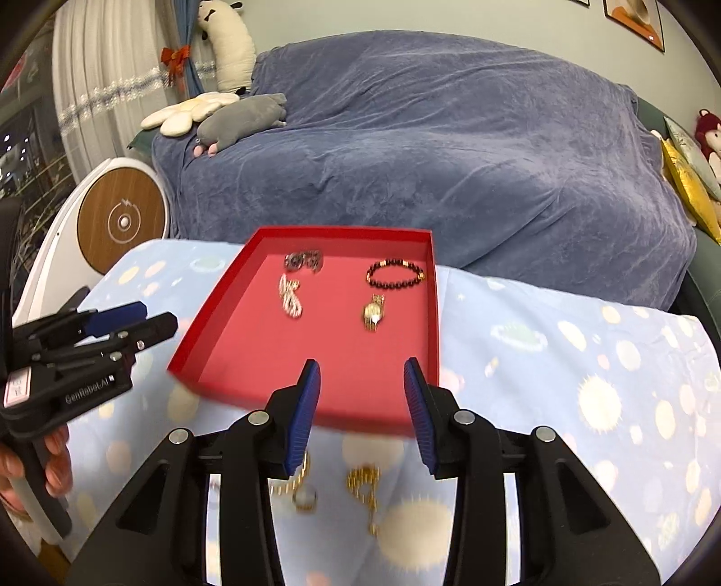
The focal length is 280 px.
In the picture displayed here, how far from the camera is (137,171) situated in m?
0.766

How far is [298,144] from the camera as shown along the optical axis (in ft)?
2.718

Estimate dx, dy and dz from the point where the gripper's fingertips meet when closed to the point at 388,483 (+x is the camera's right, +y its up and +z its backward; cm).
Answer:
(2.1, -11.4, -5.3)

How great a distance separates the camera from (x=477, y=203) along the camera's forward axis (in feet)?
2.214

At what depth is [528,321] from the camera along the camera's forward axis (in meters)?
0.279

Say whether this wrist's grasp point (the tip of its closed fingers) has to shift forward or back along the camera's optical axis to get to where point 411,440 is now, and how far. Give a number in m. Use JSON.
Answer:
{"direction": "forward", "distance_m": 0.078}

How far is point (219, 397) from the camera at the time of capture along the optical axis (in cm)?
21.6

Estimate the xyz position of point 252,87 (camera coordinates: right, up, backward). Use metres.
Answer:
(-0.629, 1.190, -1.188)

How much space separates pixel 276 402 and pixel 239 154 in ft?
3.390

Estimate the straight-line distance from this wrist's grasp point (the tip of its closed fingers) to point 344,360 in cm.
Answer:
14.4

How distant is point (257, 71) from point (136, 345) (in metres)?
1.714

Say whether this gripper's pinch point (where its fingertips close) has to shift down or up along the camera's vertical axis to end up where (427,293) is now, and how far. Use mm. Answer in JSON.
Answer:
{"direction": "up", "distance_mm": 36}

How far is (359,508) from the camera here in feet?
0.550

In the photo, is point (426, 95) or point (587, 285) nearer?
point (587, 285)

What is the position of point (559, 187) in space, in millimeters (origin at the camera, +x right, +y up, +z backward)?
(566, 300, -600)

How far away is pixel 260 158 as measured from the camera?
0.825 meters

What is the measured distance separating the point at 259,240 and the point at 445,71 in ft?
3.443

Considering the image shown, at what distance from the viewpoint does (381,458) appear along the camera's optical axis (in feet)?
0.650

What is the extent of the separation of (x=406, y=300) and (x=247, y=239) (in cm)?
84.7

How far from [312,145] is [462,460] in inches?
37.54

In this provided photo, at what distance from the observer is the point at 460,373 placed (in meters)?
0.245

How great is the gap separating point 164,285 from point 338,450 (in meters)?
0.374

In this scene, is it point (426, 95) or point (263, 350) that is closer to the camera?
point (263, 350)

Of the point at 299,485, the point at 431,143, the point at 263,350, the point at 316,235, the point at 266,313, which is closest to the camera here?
the point at 299,485

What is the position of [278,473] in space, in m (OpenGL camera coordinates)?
(-0.024, -0.052, -0.064)

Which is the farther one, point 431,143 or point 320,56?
point 320,56

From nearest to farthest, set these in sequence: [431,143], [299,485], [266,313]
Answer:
[299,485] → [266,313] → [431,143]
